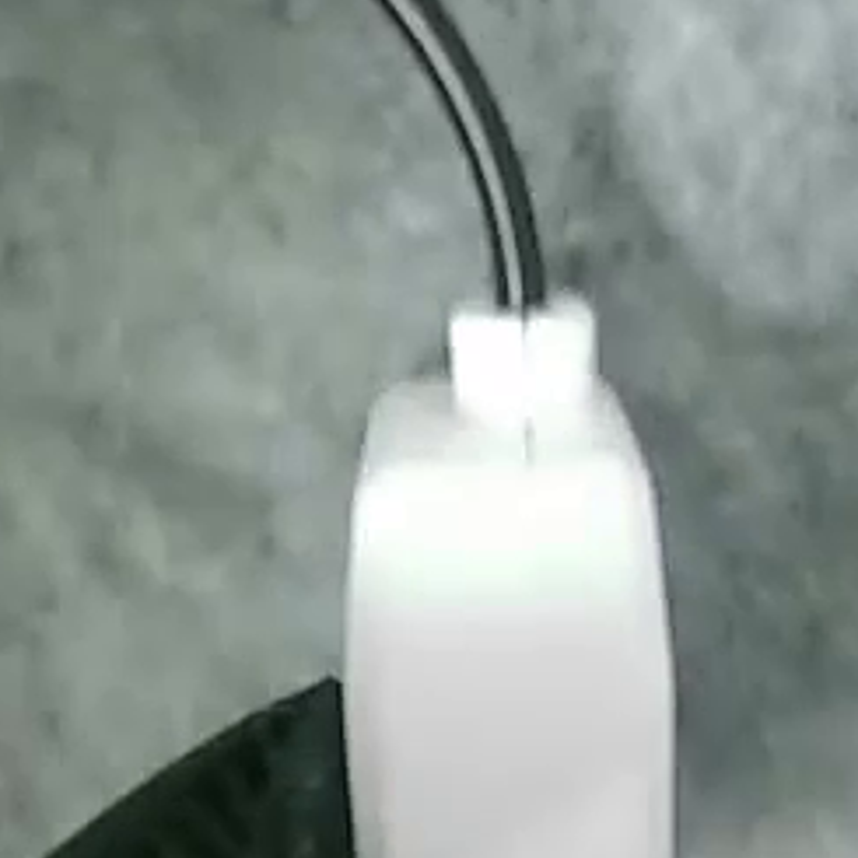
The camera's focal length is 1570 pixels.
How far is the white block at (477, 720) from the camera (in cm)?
10.1
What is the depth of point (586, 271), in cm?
11.5
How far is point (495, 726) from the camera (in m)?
0.101
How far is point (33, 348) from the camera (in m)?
0.117
